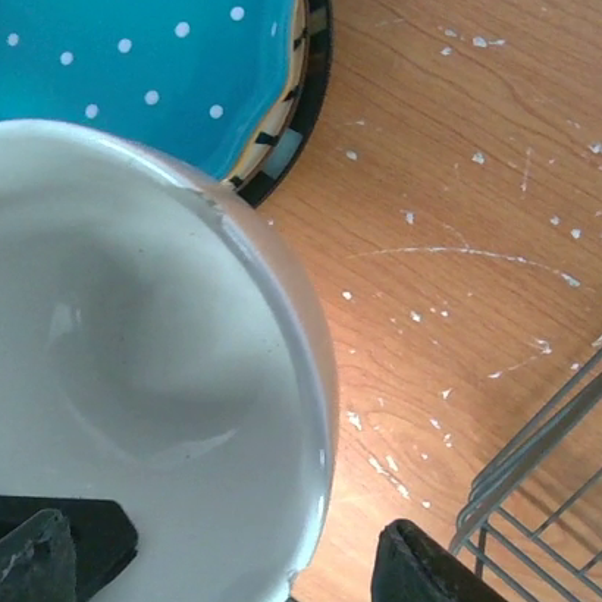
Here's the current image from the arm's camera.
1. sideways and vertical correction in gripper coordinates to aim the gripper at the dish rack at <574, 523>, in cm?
Aligning the claw with the dish rack at <574, 523> in the end effector's frame takes 19.8cm to the right and 16.9cm down.
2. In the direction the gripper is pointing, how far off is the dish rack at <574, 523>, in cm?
Moving straight along its axis, the tool tip reaches the level of the dish rack at <574, 523> after 17.1cm.
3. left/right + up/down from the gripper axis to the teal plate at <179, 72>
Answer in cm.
To line the gripper up with the teal plate at <179, 72> in its own frame, it should move 2.6cm to the left and 5.9cm up.
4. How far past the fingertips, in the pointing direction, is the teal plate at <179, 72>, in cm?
The teal plate at <179, 72> lies ahead of the gripper tips, along the gripper axis, by 25.6cm.
